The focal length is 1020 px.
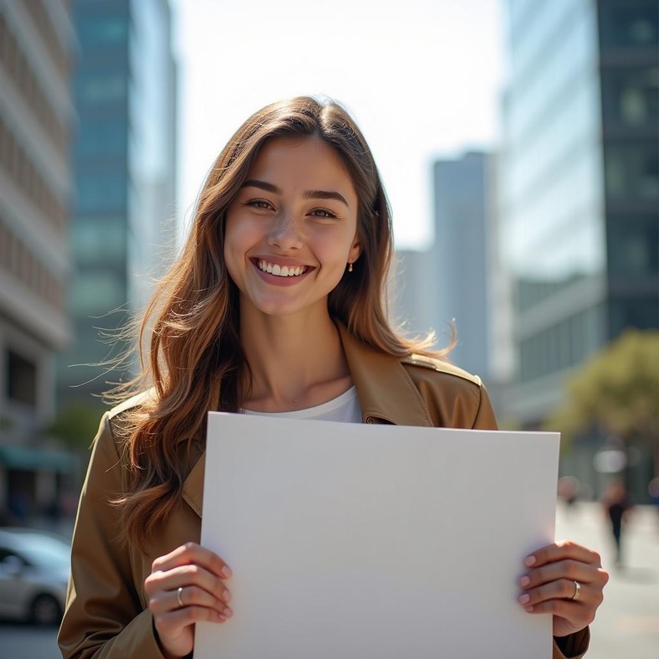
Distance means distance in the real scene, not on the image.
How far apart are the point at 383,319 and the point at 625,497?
17857mm

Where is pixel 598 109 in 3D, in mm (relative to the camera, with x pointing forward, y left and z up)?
(57531, -15168, 12407)

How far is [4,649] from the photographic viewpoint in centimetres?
1095

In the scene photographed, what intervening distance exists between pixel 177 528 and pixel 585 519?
143 ft

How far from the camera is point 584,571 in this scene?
205 cm

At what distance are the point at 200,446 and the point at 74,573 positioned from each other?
0.41 m

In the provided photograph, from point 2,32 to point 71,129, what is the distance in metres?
13.1

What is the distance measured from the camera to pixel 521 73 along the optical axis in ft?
241

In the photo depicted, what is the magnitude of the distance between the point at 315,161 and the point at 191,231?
455 mm

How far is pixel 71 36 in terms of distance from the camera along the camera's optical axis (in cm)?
4500

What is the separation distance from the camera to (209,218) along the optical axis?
258 cm

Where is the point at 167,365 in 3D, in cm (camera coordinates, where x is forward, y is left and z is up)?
(265, 42, -9)

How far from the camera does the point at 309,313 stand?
8.71 feet

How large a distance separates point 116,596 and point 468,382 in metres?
0.99

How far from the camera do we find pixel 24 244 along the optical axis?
36.7 m

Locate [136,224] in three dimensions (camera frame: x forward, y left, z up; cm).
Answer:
(7594, 1441, 784)

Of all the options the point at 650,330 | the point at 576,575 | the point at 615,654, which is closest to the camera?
the point at 576,575

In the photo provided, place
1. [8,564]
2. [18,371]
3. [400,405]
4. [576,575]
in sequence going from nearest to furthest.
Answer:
[576,575], [400,405], [8,564], [18,371]

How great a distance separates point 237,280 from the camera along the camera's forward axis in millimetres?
2516

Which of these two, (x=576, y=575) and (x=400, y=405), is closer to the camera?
(x=576, y=575)

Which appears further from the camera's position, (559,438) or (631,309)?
(631,309)

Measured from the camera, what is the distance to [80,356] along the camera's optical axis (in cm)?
7225
